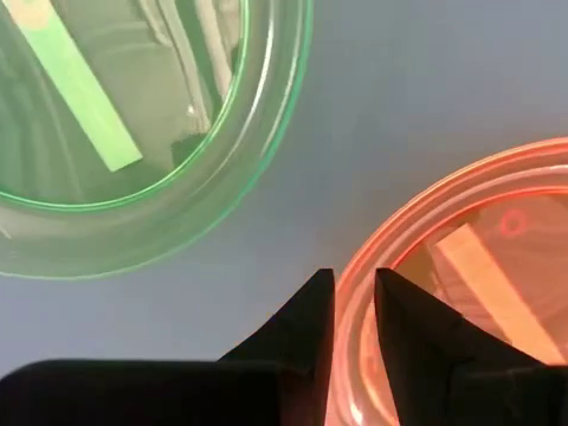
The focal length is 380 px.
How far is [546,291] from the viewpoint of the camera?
122 mm

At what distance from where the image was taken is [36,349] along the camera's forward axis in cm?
15.7

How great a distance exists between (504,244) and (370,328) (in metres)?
0.053

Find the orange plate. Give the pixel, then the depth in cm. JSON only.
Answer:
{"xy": [550, 237], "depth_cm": 11.9}

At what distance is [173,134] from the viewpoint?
0.125 m

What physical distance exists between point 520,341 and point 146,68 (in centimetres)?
15.3

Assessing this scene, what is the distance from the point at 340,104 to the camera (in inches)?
4.63

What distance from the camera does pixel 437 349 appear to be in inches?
2.42

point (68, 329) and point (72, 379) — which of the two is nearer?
point (72, 379)

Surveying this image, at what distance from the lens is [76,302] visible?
0.148 metres

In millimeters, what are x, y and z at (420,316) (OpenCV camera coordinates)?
(27, 20, 72)

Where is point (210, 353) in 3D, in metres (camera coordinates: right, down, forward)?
(-0.028, 0.055, 0.151)

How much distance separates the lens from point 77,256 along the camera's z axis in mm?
141

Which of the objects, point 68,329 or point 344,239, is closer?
point 344,239

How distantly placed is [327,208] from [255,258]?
0.102ft

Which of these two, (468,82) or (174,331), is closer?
(468,82)

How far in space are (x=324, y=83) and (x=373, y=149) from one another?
0.084 feet

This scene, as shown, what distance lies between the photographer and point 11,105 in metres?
0.126
